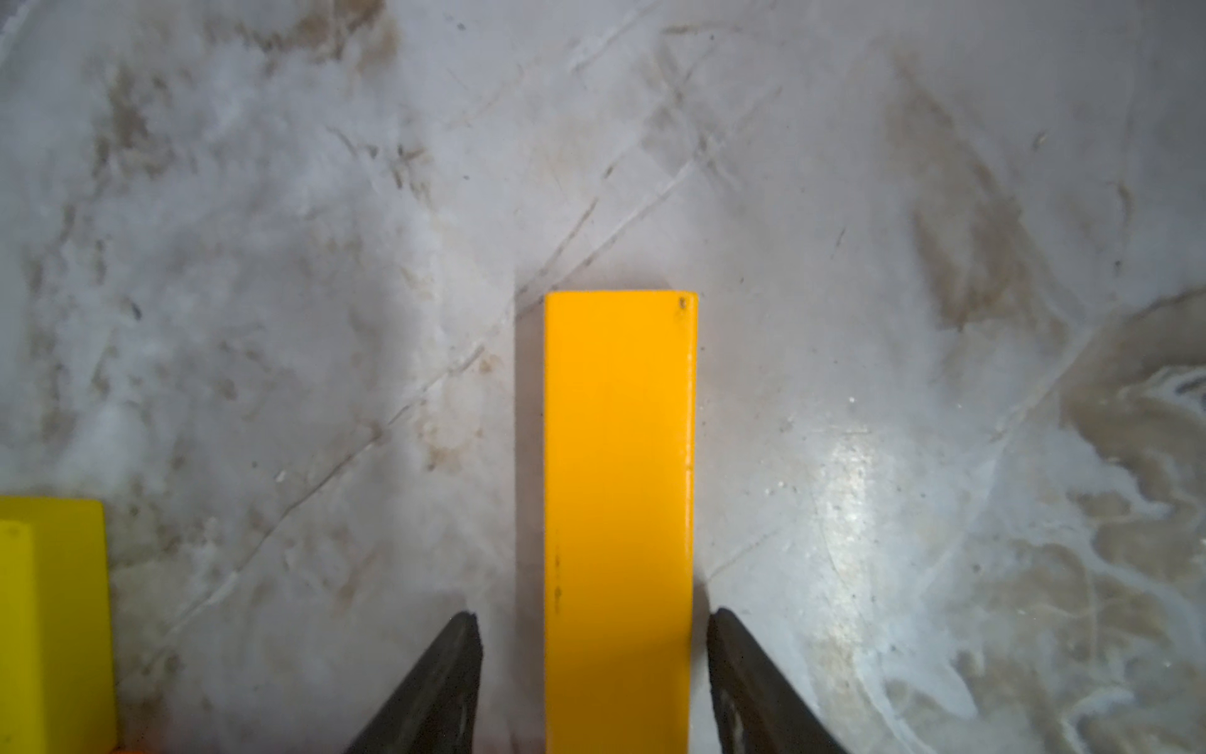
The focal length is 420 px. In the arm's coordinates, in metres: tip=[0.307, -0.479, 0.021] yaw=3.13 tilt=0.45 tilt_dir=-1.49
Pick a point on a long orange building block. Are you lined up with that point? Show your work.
Long orange building block: at (619, 489)
Spot straight below the gripper: (595, 630)
Gap right in the picture ≈ 0.006 m
Gap up in the picture ≈ 0.033 m
Picture right, in the arm's axes = (cos(yaw), sin(yaw)) = (cos(3.13), sin(3.13)) = (-1.000, 0.012)
Picture up, in the arm's axes = (-sin(yaw), cos(yaw)) = (-0.012, -1.000)
Move = gap right × picture right + gap up × picture up = 0.006 × (-1.000, 0.012) + 0.033 × (-0.012, -1.000) = (-0.006, -0.033) m
Goal = tip + move = (0.307, -0.479) + (-0.006, -0.033) = (0.301, -0.512) m
Length of the move = √((-0.006)² + (-0.033)²) = 0.034 m
Lined up (within 0.02 m)? 0.034 ≥ 0.02, so no
